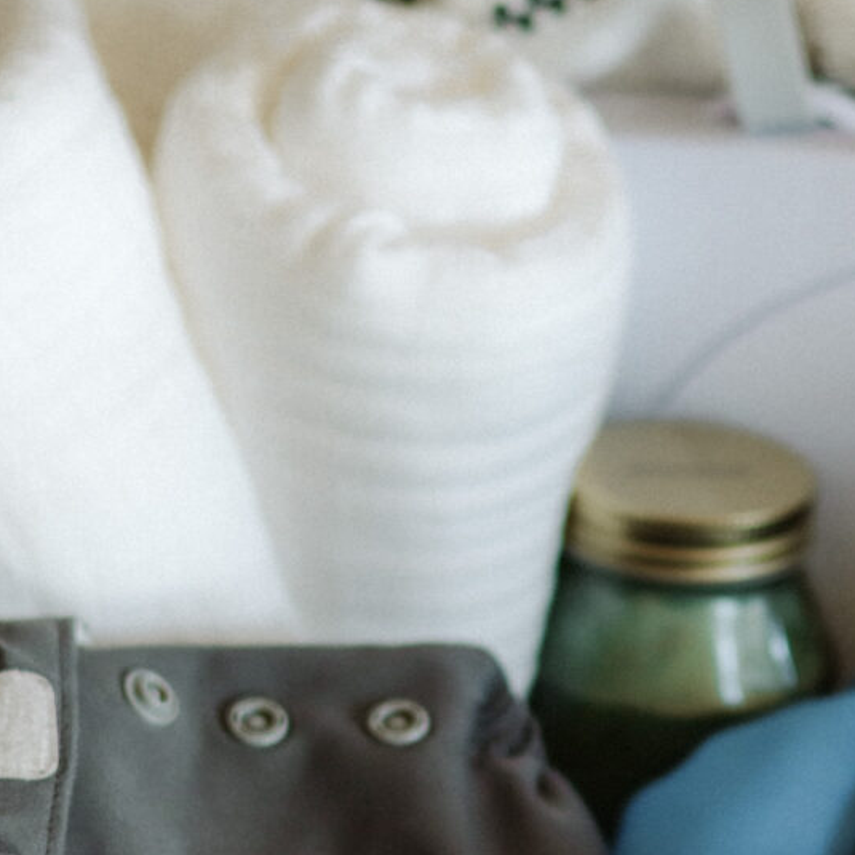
Prompt: How far from the camera would you say the gold metal jar lid @ (691, 502) is?
[A] 2552 mm
[B] 999 mm
[C] 625 mm
[D] 1596 mm
Response: C

Prompt: Depth estimate for the white textile pile @ (403, 309), please.
[A] 564 mm
[B] 1215 mm
Response: A

Prompt: Work out whether the point at (357, 793) or the point at (652, 739) is the more distant one.
[A] the point at (357, 793)
[B] the point at (652, 739)
Response: B

Prompt: How far away from the viewer does the point at (99, 144) sit?
[A] 358 mm
[B] 563 mm
Response: B

Prompt: Estimate how far the white textile pile @ (403, 309) lies from the gold metal jar lid @ (691, 502) in the physical scene.
[A] 93 mm
[B] 187 mm
Response: A

Prompt: camera to the point at (713, 504) distance pls
[A] 624 mm
[B] 312 mm
[C] 1248 mm
Response: A

